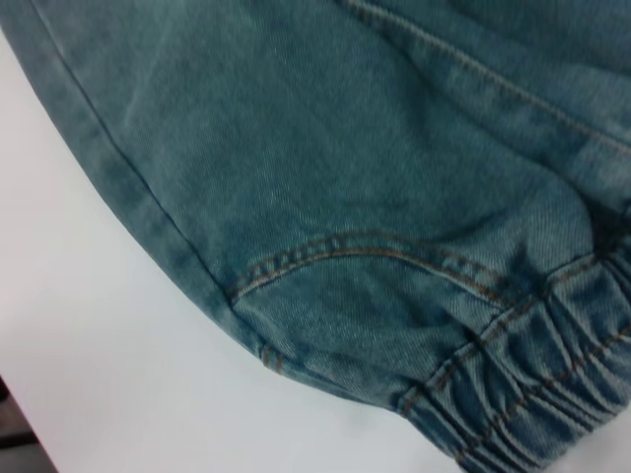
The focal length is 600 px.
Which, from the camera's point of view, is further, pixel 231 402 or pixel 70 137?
pixel 70 137

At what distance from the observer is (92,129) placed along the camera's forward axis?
0.303 m

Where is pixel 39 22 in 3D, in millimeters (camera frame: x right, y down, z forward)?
(-153, -117, 327)

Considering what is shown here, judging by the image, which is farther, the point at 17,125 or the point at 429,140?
the point at 17,125

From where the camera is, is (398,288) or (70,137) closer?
(398,288)

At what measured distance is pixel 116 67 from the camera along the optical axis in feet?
0.994

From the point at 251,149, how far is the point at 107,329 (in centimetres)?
11.1

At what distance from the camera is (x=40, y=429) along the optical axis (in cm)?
29.1

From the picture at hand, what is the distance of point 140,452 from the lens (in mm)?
269

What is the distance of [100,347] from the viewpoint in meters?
0.286

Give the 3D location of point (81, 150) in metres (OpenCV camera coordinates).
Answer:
(-0.121, -0.044, 0.304)

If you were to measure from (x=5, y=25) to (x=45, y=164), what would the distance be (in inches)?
3.56

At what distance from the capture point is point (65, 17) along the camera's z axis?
1.049ft

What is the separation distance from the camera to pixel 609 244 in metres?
0.213

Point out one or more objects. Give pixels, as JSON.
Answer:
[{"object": "elastic waist", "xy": [532, 395]}]

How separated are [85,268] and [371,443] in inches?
6.43

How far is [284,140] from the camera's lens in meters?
0.261
